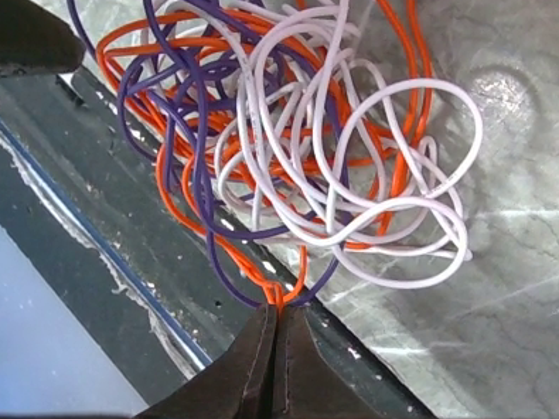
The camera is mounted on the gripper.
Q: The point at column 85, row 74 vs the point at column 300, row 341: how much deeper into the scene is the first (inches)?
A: 4.8 inches
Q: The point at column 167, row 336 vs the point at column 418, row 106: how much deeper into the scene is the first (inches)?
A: 3.6 inches
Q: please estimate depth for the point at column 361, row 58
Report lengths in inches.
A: 6.0 inches
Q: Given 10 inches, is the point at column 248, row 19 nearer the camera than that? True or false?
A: true
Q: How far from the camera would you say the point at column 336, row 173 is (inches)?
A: 5.5 inches
